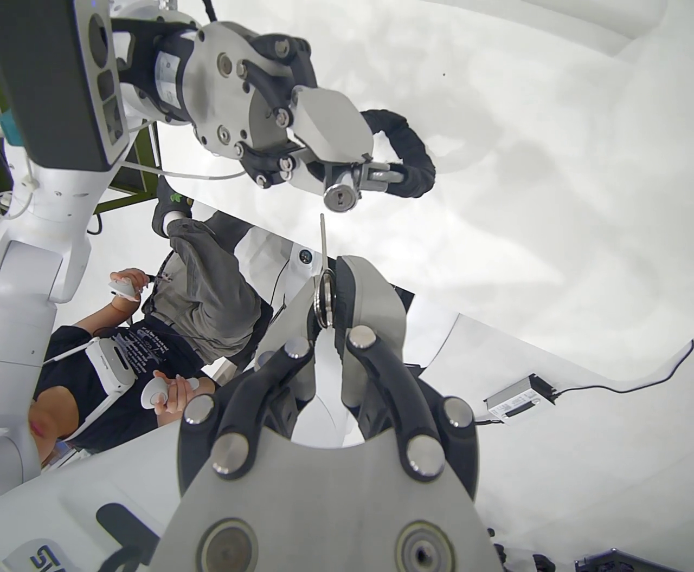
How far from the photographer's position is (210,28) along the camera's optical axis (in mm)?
130

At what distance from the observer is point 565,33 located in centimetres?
23.8

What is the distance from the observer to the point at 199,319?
31.79 inches

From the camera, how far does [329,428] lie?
40.2 cm

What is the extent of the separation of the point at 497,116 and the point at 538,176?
91mm

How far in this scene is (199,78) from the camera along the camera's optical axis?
150 mm

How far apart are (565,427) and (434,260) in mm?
1412

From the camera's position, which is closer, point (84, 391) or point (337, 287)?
point (337, 287)

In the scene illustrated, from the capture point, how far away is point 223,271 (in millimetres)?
651

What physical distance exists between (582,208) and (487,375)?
1.104 meters

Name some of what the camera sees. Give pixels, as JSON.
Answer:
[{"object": "keyhole", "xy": [340, 197]}]

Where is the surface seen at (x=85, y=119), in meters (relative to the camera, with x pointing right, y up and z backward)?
(-0.105, 0.067, -0.100)

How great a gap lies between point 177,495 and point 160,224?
810 mm

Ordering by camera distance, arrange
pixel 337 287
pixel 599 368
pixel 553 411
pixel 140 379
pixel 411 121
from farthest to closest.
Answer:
pixel 553 411, pixel 140 379, pixel 599 368, pixel 411 121, pixel 337 287

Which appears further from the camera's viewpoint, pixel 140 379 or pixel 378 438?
pixel 140 379

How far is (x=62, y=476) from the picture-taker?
0.201 m

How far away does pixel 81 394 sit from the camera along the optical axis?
60.7cm

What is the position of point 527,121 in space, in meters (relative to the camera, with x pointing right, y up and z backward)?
(0.231, 0.188, -0.288)
